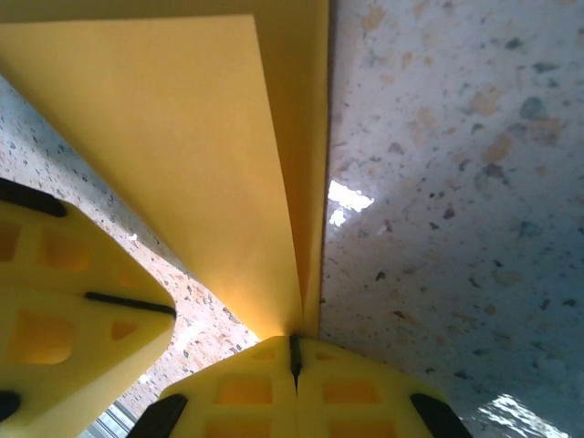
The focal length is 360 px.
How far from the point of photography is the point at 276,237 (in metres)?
0.072

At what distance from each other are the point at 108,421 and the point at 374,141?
0.826ft

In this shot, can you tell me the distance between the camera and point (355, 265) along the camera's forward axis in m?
0.073

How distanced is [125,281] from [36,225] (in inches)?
0.88

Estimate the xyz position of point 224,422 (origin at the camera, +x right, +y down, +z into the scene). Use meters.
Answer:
(-0.011, 0.032, 0.057)

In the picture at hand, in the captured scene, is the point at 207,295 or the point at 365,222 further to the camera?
the point at 207,295

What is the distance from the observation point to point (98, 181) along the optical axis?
112mm

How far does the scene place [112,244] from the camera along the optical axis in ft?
0.289

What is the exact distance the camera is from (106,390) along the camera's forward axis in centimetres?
7.4

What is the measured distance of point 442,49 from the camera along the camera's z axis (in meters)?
0.049

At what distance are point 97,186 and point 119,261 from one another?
4.0 centimetres

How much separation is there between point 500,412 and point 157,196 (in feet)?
0.283

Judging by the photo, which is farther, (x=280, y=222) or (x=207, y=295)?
(x=207, y=295)

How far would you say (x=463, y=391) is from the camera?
7.1 centimetres

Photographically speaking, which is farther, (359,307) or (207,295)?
(207,295)

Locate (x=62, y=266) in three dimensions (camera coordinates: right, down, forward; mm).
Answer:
(-55, 11, 84)

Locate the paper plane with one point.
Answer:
(173, 127)

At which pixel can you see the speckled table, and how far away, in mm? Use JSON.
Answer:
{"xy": [438, 182], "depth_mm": 57}

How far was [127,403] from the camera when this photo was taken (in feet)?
0.624
